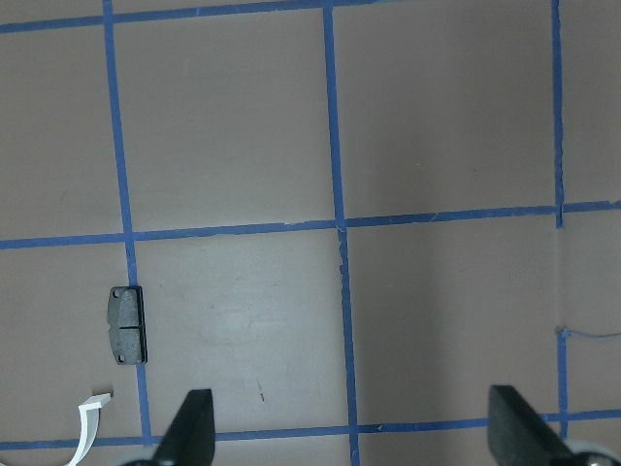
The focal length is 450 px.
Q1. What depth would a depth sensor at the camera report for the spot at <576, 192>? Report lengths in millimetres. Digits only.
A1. 498

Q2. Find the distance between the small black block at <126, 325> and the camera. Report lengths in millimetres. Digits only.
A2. 526

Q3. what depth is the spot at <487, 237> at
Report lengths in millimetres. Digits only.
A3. 507

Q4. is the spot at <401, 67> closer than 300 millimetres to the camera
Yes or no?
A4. No

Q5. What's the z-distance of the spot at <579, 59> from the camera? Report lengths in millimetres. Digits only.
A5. 477

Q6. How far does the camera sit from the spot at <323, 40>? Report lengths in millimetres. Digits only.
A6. 490

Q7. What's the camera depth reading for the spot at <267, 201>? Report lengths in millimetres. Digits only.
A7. 513

